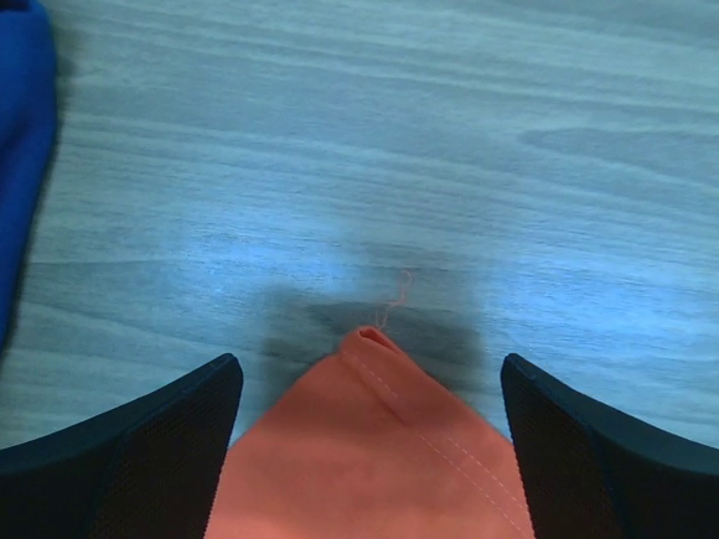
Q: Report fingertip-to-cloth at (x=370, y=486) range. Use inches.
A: 2.0 inches
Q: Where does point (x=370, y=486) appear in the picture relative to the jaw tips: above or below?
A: below
